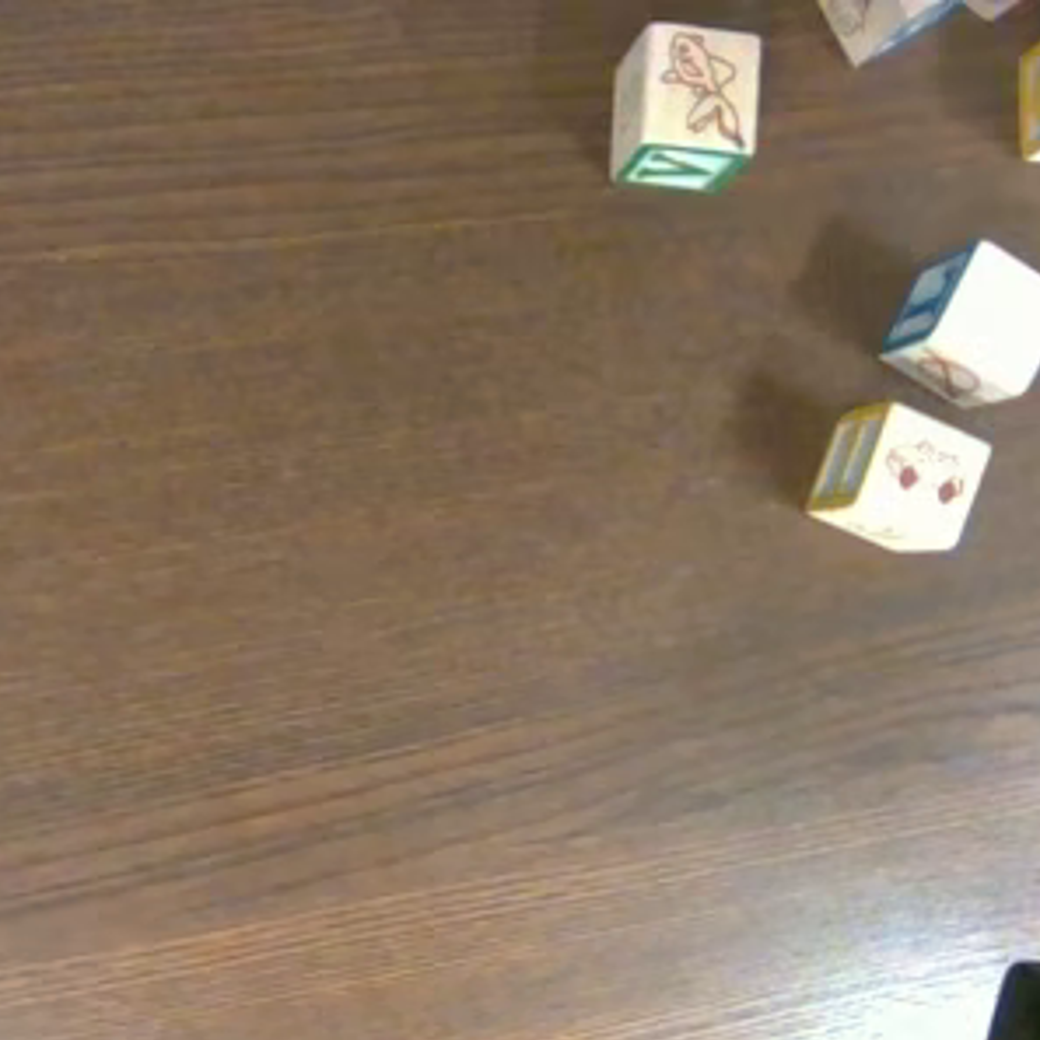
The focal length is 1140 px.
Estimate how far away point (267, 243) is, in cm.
30.1
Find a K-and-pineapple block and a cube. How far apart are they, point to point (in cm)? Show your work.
K-and-pineapple block: pixel (688, 82), depth ≈ 28.4 cm
Cube: pixel (905, 460), depth ≈ 29.5 cm
Offset in the image plane ≈ 11.0 cm
Depth offset = 29.5 − 28.4 = 1.1 cm
Straight-line distance = √(offset in the image plane² + depth offset²) = √(11.0² + 1.1²) = 11.1 cm
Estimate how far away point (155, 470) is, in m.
0.30
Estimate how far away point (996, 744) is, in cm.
33.3
